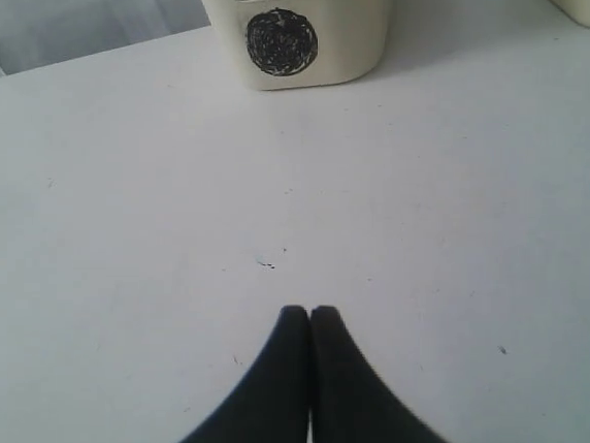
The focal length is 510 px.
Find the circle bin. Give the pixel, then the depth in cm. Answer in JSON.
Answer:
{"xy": [299, 35], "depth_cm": 44.5}

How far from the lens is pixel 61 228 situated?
1.348 feet

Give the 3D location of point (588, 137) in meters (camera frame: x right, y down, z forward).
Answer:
(0.202, -0.058, 0.348)

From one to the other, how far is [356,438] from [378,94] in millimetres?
418

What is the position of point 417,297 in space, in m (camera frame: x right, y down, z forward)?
(0.068, 0.042, 0.281)

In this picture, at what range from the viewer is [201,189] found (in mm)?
408

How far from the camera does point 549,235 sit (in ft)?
0.962

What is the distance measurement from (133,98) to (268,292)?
35.3cm

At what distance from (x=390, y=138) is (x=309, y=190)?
82 millimetres

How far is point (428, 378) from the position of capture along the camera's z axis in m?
0.246

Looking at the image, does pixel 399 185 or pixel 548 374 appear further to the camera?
pixel 399 185

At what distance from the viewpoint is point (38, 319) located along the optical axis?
34.0cm

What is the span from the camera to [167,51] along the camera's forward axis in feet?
2.119

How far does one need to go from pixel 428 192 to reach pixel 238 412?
290 mm

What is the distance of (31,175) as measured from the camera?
0.490m

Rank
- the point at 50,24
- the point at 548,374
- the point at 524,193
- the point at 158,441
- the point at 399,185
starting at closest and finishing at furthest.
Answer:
the point at 548,374 → the point at 158,441 → the point at 524,193 → the point at 399,185 → the point at 50,24

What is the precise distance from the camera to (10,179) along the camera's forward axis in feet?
1.613

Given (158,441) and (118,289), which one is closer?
(158,441)
